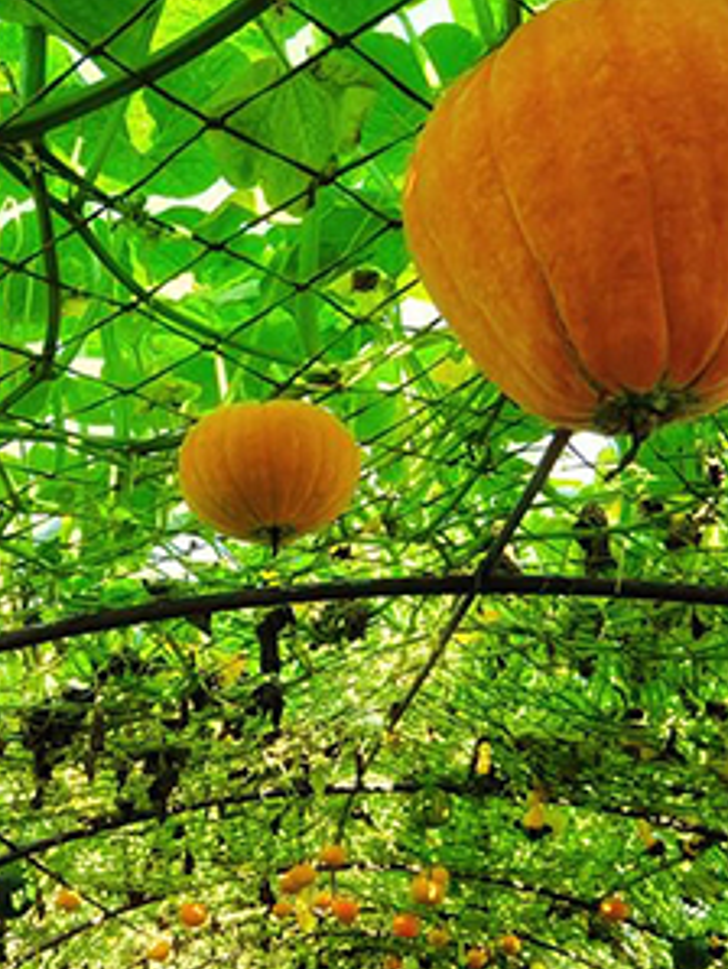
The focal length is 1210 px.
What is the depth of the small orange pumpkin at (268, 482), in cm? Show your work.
Edges: (176, 470), (360, 470)
Physical span ≈ 22.6 cm
Span in the image = 360 − 176 = 184 px
Depth = focal length × physical span ÷ span in the image = 1210 × 22.6 ÷ 184 = 148.6 cm
